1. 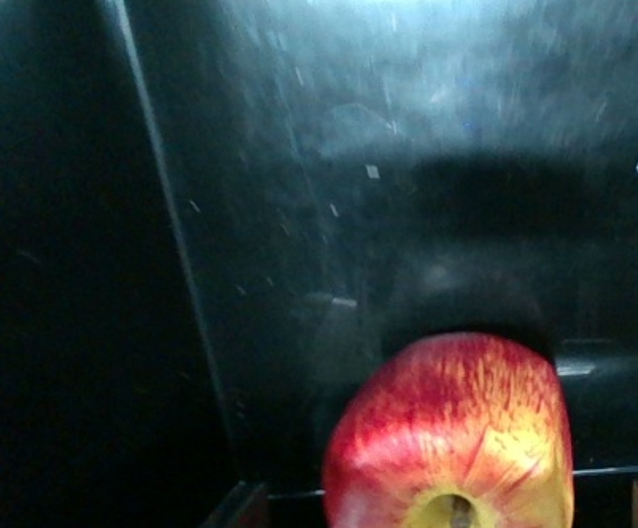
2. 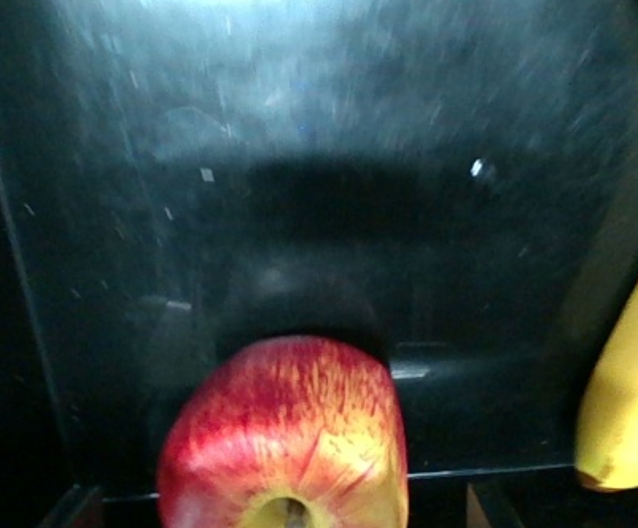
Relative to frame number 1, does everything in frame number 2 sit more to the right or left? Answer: Left
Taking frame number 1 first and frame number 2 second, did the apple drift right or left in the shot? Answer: Left
